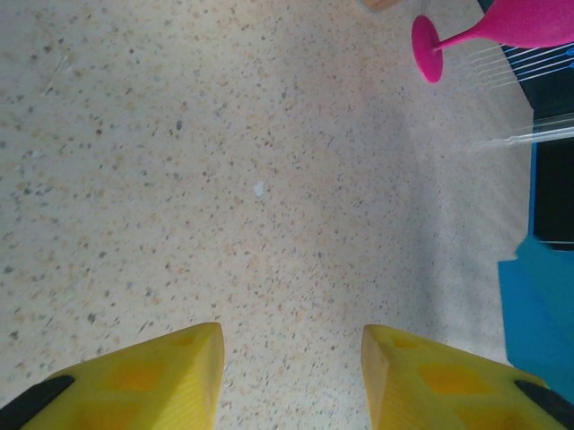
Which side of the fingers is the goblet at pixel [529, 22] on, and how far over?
Around 0.216 metres right.
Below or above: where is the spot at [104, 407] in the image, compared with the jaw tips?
The spot at [104, 407] appears below the jaw tips in the image.
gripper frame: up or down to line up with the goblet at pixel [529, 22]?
It's up in the gripper's frame.
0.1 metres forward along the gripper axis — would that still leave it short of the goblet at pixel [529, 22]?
Yes
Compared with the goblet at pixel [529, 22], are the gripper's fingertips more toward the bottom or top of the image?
The gripper's fingertips are nearer the bottom of the image than the goblet at pixel [529, 22].
